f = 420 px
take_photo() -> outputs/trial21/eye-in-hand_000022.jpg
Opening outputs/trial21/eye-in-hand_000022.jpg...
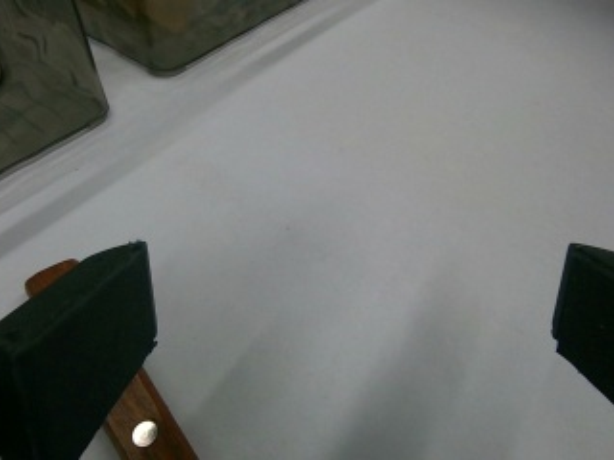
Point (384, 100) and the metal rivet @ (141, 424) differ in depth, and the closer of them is the metal rivet @ (141, 424).
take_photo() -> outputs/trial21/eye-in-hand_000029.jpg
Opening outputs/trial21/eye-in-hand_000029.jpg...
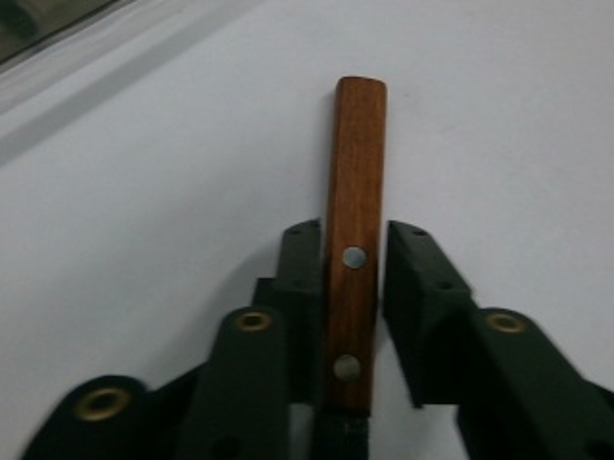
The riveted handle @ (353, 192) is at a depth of 9.6 centimeters.
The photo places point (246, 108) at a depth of 13.4 centimeters.
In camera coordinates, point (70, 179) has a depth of 12.2 centimeters.
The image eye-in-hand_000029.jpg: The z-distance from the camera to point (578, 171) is 12.8 centimeters.
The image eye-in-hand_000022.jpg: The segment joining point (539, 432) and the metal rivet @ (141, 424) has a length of 11.2 centimeters.
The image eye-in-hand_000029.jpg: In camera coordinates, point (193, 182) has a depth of 12.3 centimeters.
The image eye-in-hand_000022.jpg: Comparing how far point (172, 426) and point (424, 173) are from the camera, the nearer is point (172, 426).
